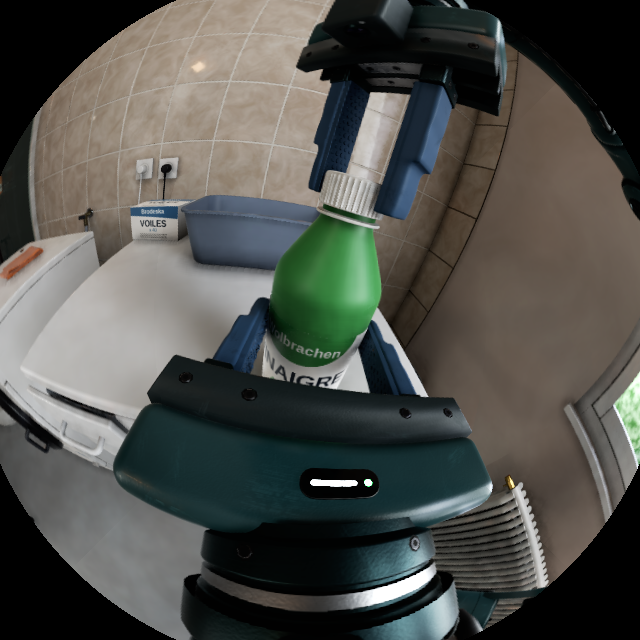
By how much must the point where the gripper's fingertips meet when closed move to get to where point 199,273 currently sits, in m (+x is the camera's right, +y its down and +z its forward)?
(-0.211, -0.083, 0.175)

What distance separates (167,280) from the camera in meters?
0.289

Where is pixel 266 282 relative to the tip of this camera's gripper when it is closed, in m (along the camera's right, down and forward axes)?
(-0.090, -0.066, 0.203)

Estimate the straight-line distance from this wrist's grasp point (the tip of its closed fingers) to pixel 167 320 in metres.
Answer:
0.211

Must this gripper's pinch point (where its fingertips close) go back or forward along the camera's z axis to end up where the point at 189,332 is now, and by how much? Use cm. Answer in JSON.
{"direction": "forward", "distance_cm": 7.2}

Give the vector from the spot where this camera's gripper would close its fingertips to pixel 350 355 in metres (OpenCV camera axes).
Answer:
(0.023, 0.023, -0.017)

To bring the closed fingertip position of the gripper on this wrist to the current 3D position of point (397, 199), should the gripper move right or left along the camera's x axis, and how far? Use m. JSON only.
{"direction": "right", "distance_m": 0.037}

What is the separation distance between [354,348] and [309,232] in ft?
0.247

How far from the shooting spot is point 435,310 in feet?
2.972

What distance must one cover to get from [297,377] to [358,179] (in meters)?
0.120

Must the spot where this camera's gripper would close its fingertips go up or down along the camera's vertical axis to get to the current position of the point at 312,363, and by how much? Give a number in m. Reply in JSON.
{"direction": "down", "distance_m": 0.026}

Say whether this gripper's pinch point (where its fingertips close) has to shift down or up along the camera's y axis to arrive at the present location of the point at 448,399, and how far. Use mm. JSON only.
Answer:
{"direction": "down", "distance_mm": 33}

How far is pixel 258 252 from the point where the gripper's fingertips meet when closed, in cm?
26.0

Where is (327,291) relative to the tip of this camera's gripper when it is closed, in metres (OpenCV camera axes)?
(0.006, -0.014, -0.053)

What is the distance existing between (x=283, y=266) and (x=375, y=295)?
0.052 metres

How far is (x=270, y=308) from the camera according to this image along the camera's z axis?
12.8cm

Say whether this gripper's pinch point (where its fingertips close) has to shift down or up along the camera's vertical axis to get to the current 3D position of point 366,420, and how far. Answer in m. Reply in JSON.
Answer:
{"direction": "down", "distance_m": 0.030}

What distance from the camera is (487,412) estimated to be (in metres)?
0.562

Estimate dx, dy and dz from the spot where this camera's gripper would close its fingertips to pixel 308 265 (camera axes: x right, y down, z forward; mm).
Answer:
(-3, -27, -52)

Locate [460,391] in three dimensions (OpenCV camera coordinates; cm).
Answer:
(58.4, 29.7, 71.0)
